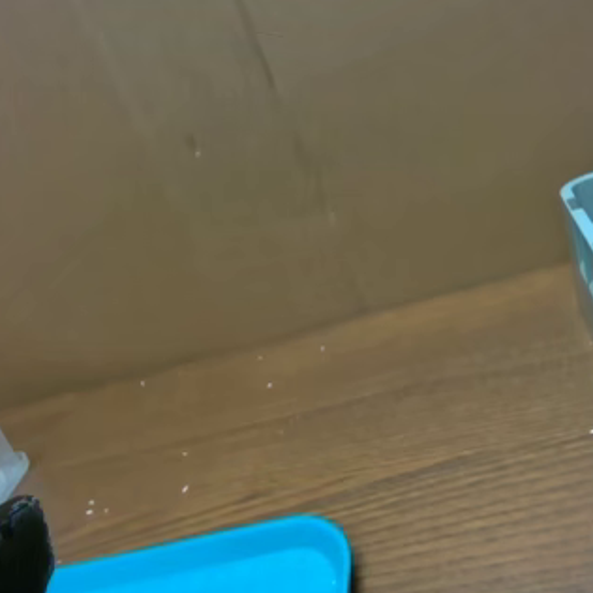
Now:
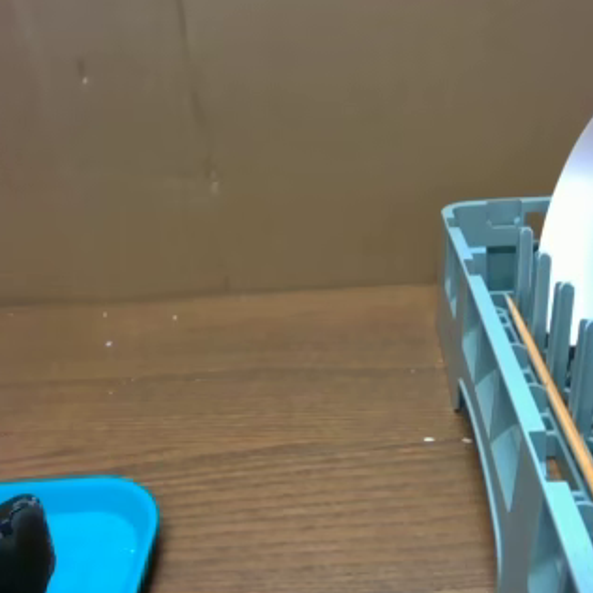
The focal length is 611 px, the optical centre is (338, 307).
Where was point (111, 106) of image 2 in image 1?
[224, 169]
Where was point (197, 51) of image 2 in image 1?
[289, 100]
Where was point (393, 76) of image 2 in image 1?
[479, 68]
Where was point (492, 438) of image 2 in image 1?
out of view
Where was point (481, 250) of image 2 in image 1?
out of view
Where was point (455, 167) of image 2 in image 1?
[564, 141]
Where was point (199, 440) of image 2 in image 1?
[370, 466]
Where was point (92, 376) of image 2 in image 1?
[262, 419]
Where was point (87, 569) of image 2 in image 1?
out of view
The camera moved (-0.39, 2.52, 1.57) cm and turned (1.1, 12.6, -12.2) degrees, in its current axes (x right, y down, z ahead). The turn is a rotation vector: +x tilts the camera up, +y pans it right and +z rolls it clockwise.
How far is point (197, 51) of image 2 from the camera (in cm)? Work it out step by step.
Match in image 1: (289, 100)
Lens distortion: small
Without the rotation = (289, 100) rotated by (-1.1, -12.6, 12.2) degrees = (197, 86)
Parallax in y = 86 - 51 = 35 px
Pixels from centre = 86 - 307 = -221 px
Depth = (focal length · move down - pixels from centre · move ahead) / parallax = (611 · 2.52 - (-221) · 1.57) / 35 = (1539.72 - (-346.97)) / 35 = 1886.69 / 35 = 53.9 cm
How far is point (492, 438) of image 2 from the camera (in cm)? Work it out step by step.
Match in image 1: out of view, so can't triangulate
Estimated depth ≈ 31.3 cm
